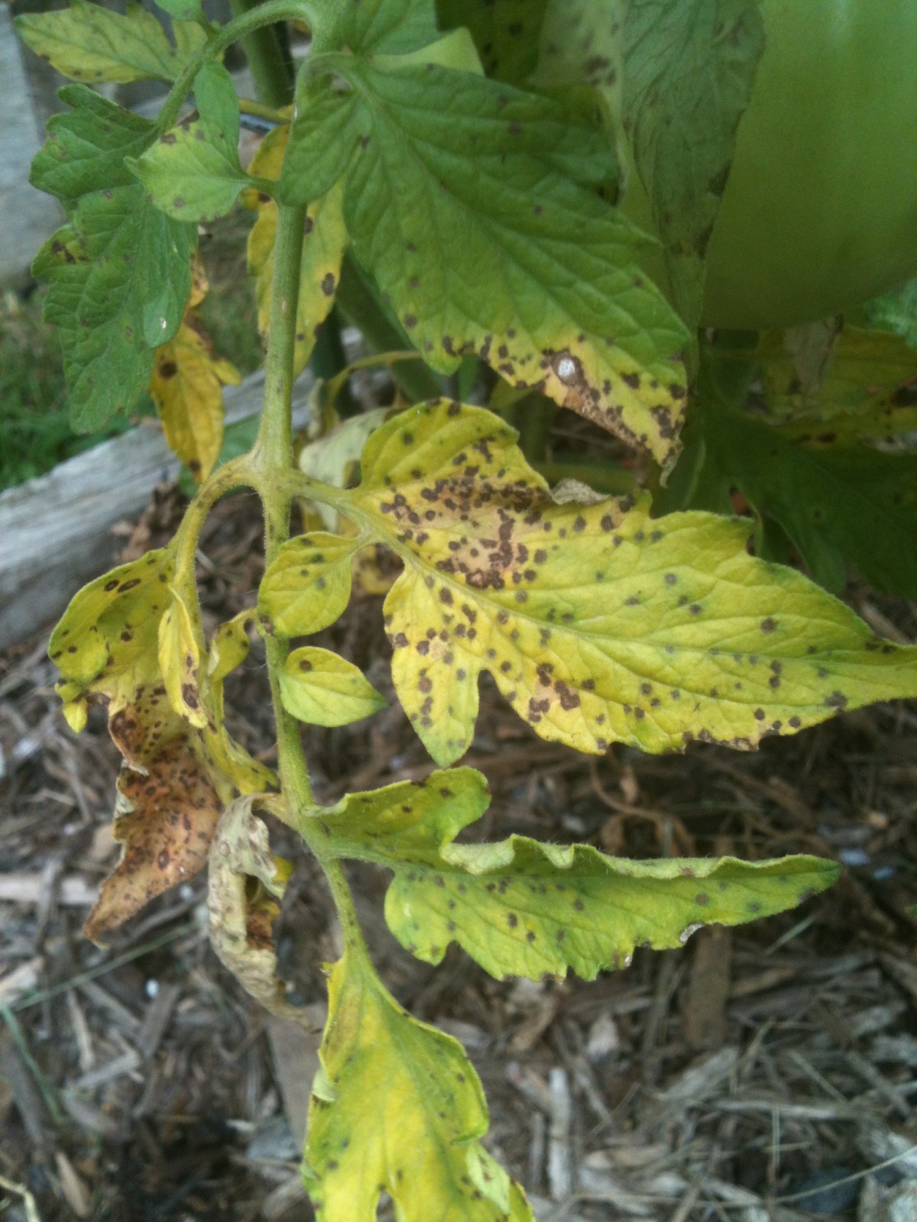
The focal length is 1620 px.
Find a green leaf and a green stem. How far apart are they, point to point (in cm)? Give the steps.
Green leaf: at (539, 885), depth ≈ 28.2 cm
Green stem: at (277, 476), depth ≈ 30.2 cm
Offset across the image ≈ 8.7 cm
Depth offset = 30.2 - 28.2 = 2.0 cm
Total distance = √(offset across the image² + depth offset²) = √(8.7² + 2.0²) = 8.9 cm
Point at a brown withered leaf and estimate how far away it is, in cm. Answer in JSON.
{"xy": [247, 904], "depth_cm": 30.2}
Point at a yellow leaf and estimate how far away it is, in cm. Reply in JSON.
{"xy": [152, 726], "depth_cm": 32.5}
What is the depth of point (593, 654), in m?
0.282
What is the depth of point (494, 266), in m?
0.271
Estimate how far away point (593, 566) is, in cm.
28.3
